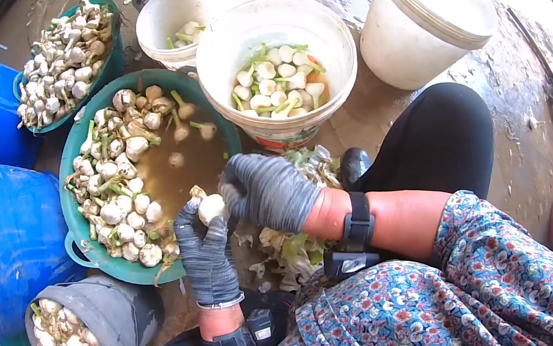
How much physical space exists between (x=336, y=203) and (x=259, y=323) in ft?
0.612

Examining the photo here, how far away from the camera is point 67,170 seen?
570 mm

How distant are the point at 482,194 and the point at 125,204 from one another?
72.6 cm

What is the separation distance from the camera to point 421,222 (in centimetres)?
26.8

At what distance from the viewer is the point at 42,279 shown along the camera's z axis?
467mm

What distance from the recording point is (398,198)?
0.289 m

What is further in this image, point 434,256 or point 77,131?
point 77,131

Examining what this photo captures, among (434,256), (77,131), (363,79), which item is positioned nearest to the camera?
(434,256)

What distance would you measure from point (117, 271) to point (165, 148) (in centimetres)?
34.1

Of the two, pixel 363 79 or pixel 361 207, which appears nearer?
pixel 361 207

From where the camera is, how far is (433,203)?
273mm

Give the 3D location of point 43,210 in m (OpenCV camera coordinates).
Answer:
(-0.703, 0.096, 0.534)

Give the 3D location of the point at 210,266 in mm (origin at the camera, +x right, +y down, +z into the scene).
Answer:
(-79, 113, 290)

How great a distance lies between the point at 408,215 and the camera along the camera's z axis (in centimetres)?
27.6

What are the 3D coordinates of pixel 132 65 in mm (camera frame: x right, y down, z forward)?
(-511, -402, 768)

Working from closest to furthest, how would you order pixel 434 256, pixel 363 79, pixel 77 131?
pixel 434 256 < pixel 77 131 < pixel 363 79

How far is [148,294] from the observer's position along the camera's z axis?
618 millimetres

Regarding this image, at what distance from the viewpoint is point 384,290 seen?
8.52 inches

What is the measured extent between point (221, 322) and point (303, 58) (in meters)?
0.589

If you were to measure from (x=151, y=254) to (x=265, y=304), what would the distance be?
0.310m

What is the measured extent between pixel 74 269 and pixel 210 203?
0.732 metres

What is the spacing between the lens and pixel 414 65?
547 mm
